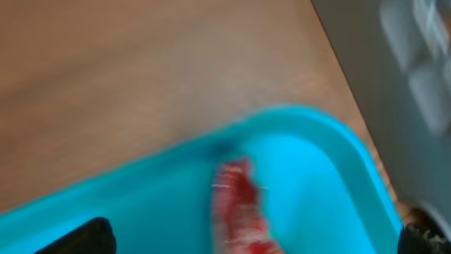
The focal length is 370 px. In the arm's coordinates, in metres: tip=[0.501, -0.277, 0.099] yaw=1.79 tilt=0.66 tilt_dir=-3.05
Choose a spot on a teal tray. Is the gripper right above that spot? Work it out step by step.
Teal tray: pixel (330, 210)
Where the gripper would land: (238, 213)
Gap right in the image: about 0.053 m
Gap up in the image: about -0.001 m
Image right, in the arm's axes = (cos(yaw), sin(yaw)) = (cos(1.79), sin(1.79)) = (-0.217, 0.976)
Image up, in the arm's axes = (-sin(yaw), cos(yaw)) = (-0.976, -0.217)
Move = gap right * image right + gap up * image up = 0.053 * (-0.217, 0.976) + (-0.001) * (-0.976, -0.217) = (-0.011, 0.052) m
New position = tip + move = (0.501, -0.277) + (-0.011, 0.052) = (0.490, -0.225) m
Length of the move = sqrt((-0.011)^2 + 0.052^2) = 0.053 m
Lined up (within 0.02 m)? 0.053 >= 0.02, so no
